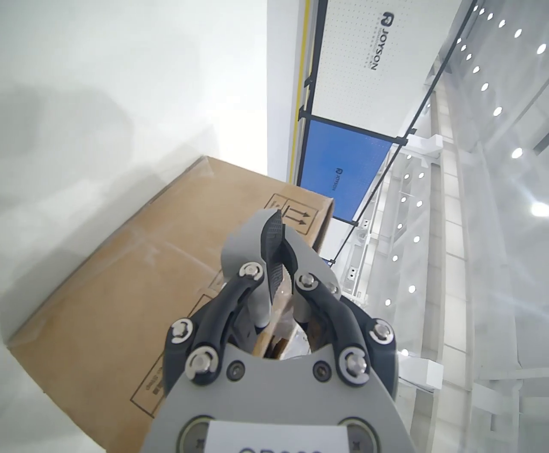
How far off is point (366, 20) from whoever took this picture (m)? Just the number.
1.44
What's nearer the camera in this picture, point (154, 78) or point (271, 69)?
point (154, 78)
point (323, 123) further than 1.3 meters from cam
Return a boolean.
true
